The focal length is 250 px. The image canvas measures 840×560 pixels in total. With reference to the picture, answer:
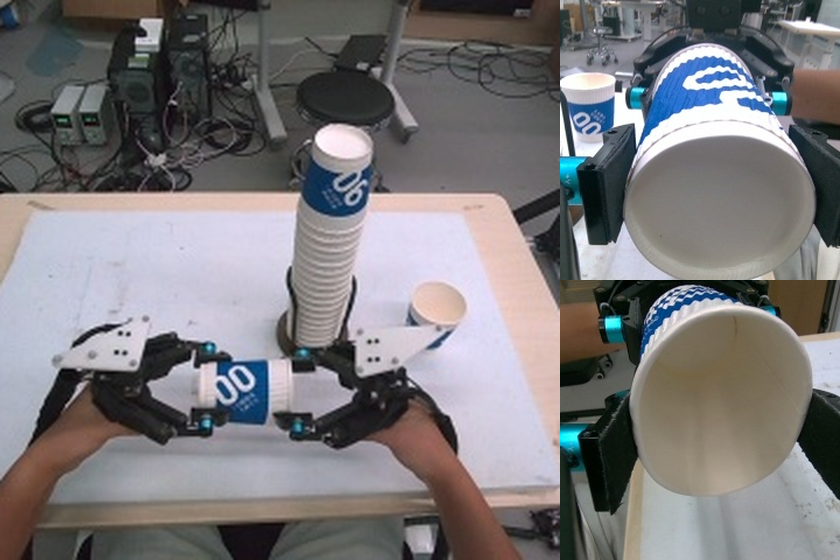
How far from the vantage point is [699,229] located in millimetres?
82

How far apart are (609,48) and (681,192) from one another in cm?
433.6

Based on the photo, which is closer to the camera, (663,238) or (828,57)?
(663,238)

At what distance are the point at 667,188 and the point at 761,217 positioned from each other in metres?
0.031

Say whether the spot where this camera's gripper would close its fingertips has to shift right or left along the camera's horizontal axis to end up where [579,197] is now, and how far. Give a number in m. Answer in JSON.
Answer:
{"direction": "left", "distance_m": 0.043}

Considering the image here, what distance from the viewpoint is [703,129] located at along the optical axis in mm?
69

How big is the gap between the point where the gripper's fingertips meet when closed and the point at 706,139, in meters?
0.047

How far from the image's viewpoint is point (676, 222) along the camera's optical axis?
8.1cm

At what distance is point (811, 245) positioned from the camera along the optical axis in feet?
1.118

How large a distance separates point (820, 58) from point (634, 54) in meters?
2.550

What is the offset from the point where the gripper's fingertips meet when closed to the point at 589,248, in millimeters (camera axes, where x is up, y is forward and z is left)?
(-94, 118, 108)

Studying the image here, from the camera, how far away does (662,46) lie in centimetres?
20.9

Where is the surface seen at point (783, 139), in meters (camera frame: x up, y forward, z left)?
(0.000, 0.073, -0.024)

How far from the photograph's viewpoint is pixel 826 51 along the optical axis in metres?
2.997

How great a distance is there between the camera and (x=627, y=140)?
0.094m

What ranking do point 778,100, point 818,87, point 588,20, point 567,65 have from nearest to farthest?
point 778,100, point 818,87, point 567,65, point 588,20

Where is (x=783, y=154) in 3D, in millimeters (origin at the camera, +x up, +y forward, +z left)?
(-4, 70, -23)

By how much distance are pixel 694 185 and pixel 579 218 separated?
0.741ft

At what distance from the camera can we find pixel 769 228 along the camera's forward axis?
0.083 m

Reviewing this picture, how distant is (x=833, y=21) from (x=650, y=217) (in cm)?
516.4

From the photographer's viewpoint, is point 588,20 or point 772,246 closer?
point 772,246

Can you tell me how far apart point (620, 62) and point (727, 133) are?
3526mm

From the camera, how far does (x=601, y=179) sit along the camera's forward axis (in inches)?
2.78

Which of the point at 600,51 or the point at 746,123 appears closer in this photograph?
the point at 746,123

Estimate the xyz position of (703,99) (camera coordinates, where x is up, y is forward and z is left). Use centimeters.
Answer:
(1.3, 8.4, -0.1)

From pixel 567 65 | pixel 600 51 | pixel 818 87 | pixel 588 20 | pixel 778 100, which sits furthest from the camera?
pixel 588 20

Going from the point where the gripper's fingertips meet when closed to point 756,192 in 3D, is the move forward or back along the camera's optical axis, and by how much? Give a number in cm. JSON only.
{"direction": "back", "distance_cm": 3.6}
